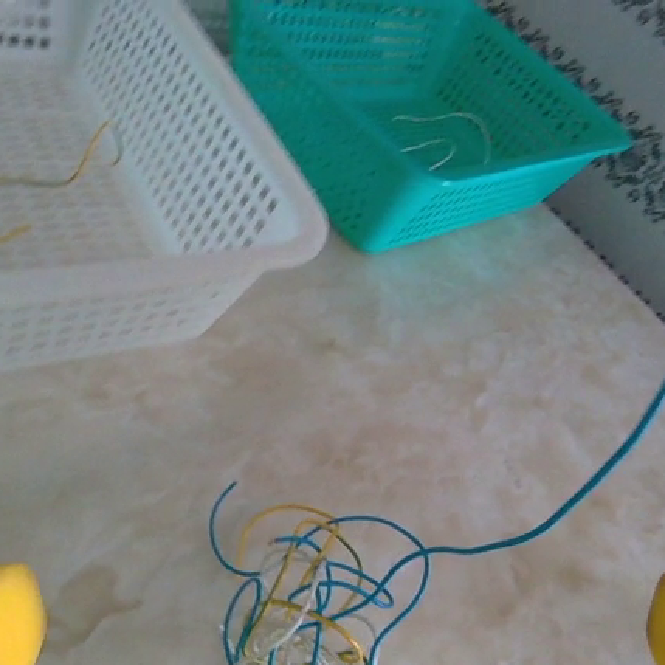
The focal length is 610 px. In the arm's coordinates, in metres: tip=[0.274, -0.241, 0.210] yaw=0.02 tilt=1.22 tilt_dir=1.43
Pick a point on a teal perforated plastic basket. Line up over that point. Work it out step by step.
Teal perforated plastic basket: at (352, 124)
Spot straight below the gripper: below the picture
Error right in the picture ≈ 0.042 m
Error up in the picture ≈ 0.354 m
Picture right, in the arm's axes = (cos(yaw), sin(yaw)) = (cos(0.02), sin(0.02)) = (1.000, 0.020)
Picture up, in the arm's axes = (-sin(yaw), cos(yaw)) = (-0.020, 1.000)
Move = error right * picture right + error up * picture up = 0.042 * (1.000, 0.020) + 0.354 * (-0.020, 1.000) = (0.035, 0.355) m
Goal = tip + move = (0.274, -0.241) + (0.035, 0.355) = (0.309, 0.114) m
Length of the move = sqrt(0.035^2 + 0.355^2) = 0.357 m
Lined up before moving (within 0.02 m)? 0.357 >= 0.02, so no
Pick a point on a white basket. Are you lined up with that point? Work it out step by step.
White basket: at (189, 163)
Spot straight below the gripper: below the picture
Error right in the picture ≈ -0.049 m
Error up in the picture ≈ 0.310 m
Picture right, in the arm's axes = (cos(yaw), sin(yaw)) = (cos(0.02), sin(0.02)) = (1.000, 0.020)
Picture up, in the arm's axes = (-sin(yaw), cos(yaw)) = (-0.020, 1.000)
Move = error right * picture right + error up * picture up = -0.049 * (1.000, 0.020) + 0.310 * (-0.020, 1.000) = (-0.055, 0.309) m
Goal = tip + move = (0.274, -0.241) + (-0.055, 0.309) = (0.219, 0.068) m
Length of the move = sqrt((-0.055)^2 + 0.309^2) = 0.314 m
Lined up (within 0.02 m)? 0.314 >= 0.02, so no
